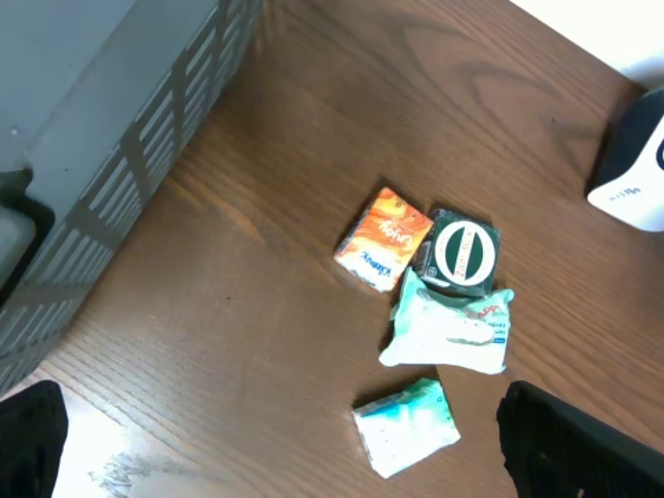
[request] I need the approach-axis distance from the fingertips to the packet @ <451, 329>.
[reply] 0.229 meters
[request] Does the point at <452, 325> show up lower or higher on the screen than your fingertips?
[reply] higher
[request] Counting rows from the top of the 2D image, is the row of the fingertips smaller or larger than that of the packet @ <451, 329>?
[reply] larger
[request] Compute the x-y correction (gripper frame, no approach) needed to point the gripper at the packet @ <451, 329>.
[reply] right by 0.141 meters, down by 0.147 meters
